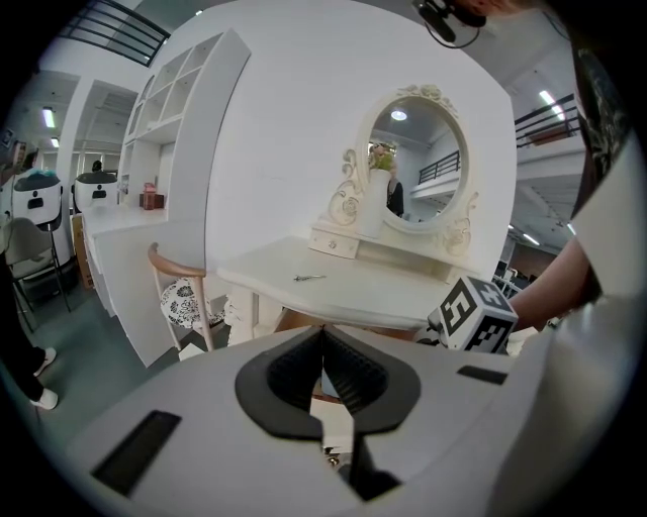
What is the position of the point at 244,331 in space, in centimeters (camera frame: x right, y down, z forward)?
(-19.8, 19.6, 33.8)

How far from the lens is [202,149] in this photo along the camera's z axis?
0.59 metres

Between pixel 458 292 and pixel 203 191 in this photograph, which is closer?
pixel 458 292

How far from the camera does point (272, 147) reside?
2.010 feet

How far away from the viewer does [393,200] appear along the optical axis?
1.941 feet

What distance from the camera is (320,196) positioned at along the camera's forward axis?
628 millimetres

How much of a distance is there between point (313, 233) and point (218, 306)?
19.47 inches

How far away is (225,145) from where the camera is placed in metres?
0.65

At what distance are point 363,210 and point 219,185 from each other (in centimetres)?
77.0

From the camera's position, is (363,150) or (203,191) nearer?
(363,150)

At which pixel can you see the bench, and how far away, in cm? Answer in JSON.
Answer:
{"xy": [374, 287], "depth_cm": 35.6}

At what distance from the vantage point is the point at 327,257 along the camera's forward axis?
49.8cm

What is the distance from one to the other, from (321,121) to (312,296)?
2.349 feet

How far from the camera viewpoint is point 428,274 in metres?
0.58

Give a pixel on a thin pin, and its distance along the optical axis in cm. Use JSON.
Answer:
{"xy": [306, 278], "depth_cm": 32.2}

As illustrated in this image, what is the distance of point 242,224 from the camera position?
2.411ft

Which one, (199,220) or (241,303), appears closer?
(241,303)

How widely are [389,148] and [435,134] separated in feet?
1.20

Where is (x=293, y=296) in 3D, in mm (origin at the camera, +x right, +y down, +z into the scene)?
(-50, 73, 259)
